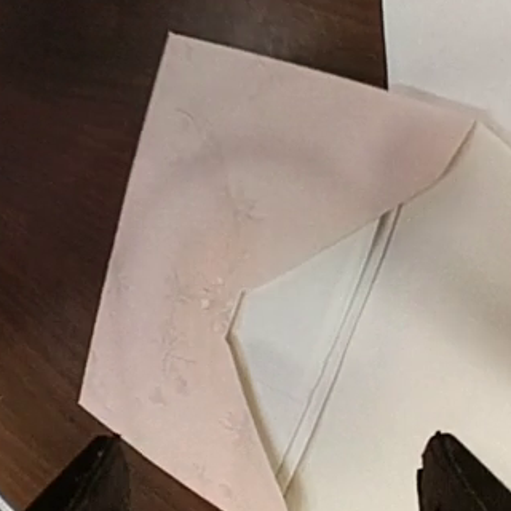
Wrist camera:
the envelope @ x=337, y=286 side relative to gripper (left/right): right
the envelope @ x=337, y=286 forward distance from tips along the gripper's axis: 7.1 centimetres
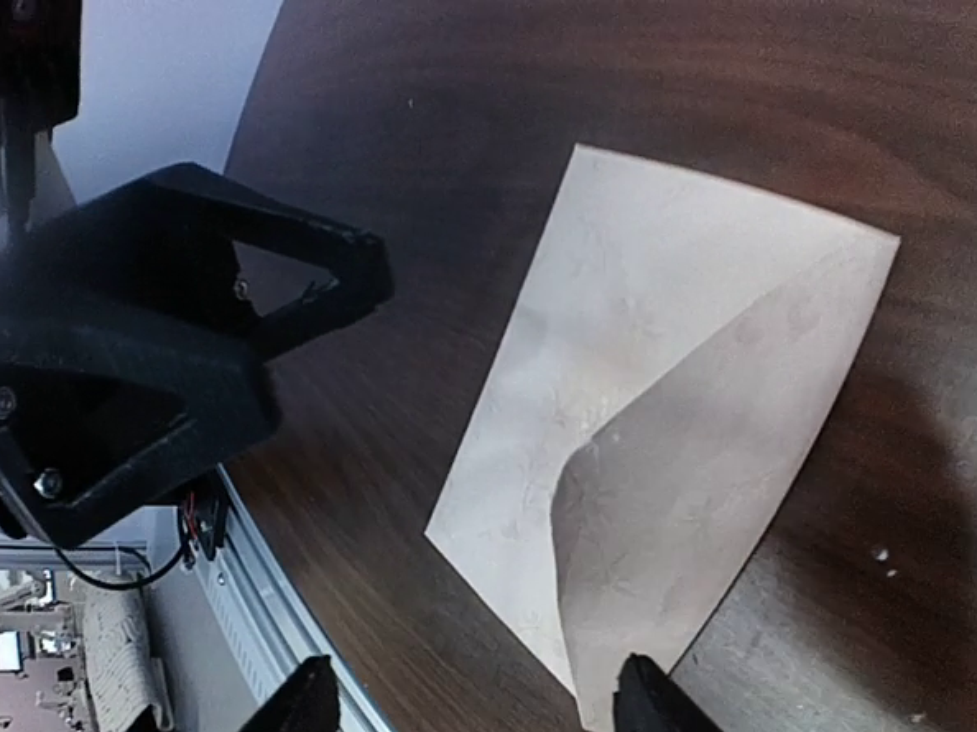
the envelope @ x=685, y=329 side relative to gripper (left/right): right
the envelope forward distance from tips along the gripper's axis: 8.2 centimetres
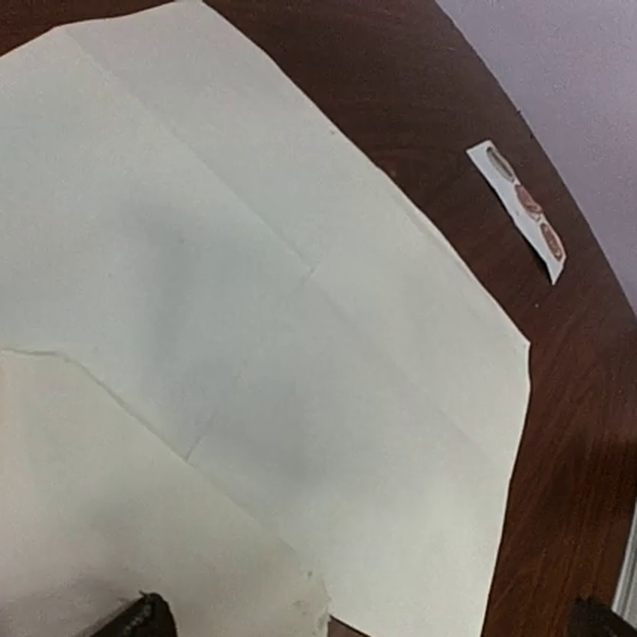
the white sticker strip @ x=527, y=216 side relative to gripper (left/right): right
the white sticker strip @ x=527, y=216 forward distance from tips along the gripper's axis: 30.4 centimetres
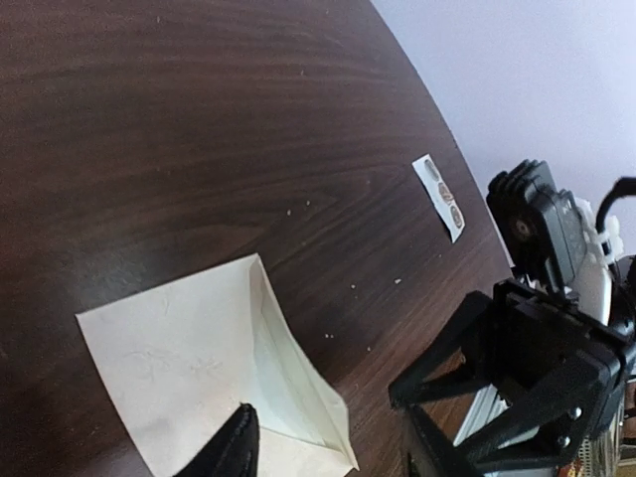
the white sticker strip side relative to gripper (left/right): right
the white sticker strip forward distance from tips along the gripper's axis: 35.0 centimetres
